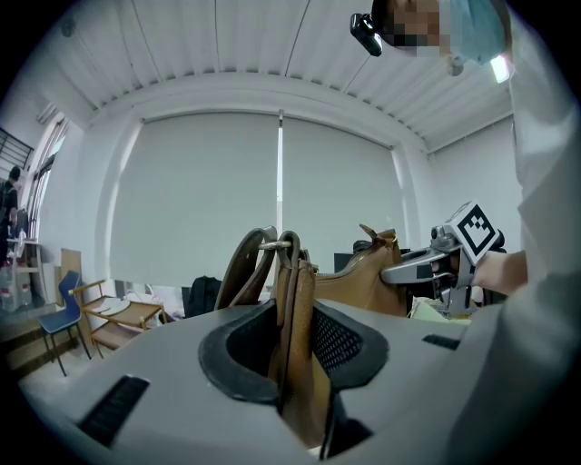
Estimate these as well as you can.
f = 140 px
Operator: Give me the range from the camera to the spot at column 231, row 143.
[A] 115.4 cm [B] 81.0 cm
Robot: A
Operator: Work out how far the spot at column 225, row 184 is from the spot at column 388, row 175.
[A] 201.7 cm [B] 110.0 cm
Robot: A
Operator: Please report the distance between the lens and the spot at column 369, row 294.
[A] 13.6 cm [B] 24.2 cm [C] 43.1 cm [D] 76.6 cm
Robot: A
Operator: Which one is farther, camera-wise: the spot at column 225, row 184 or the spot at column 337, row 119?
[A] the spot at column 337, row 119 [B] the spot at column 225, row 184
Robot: A
